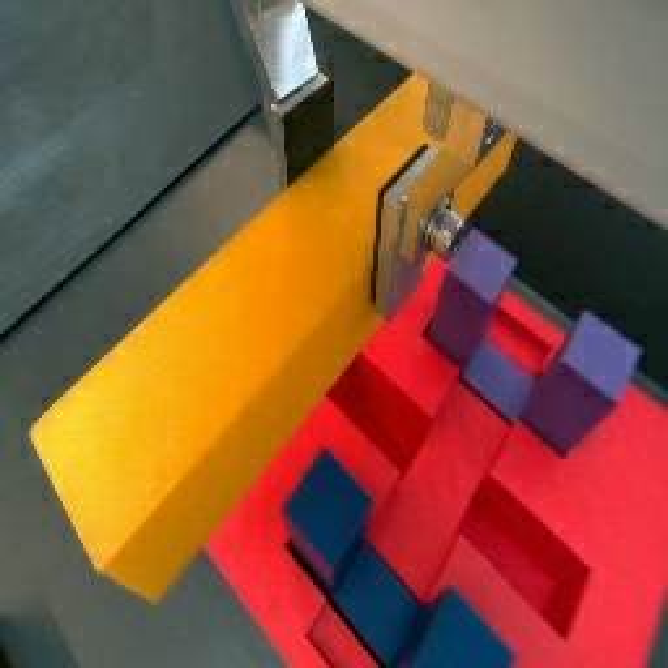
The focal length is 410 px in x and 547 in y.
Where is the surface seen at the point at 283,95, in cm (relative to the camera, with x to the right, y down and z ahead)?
(-1.4, -5.7, 12.8)

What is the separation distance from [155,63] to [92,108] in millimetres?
71

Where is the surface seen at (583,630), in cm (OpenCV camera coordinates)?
(13.2, 11.5, 20.8)

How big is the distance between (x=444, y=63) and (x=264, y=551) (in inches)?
8.30

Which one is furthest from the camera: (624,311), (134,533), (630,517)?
(624,311)

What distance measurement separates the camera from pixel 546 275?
342 mm

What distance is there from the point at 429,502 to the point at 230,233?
0.259 meters

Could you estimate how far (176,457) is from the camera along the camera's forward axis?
9.5 centimetres

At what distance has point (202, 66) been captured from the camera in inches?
16.86

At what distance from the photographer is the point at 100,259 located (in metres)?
0.381

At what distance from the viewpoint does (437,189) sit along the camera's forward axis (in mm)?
103

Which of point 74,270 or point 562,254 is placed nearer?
point 562,254

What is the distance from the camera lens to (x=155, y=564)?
10.0 centimetres

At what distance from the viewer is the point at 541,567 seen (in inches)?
9.98

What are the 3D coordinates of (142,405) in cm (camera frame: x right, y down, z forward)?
(-4.6, 1.4, 10.1)

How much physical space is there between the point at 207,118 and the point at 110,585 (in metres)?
0.342

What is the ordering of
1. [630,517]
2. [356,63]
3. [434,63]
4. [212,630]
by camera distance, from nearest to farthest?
[434,63] → [630,517] → [212,630] → [356,63]

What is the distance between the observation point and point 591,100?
0.052 m

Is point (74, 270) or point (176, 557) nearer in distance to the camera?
point (176, 557)

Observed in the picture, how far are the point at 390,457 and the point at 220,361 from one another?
20.2 centimetres

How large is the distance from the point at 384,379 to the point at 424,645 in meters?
0.133

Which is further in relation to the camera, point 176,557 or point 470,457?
point 470,457

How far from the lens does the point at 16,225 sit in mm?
347
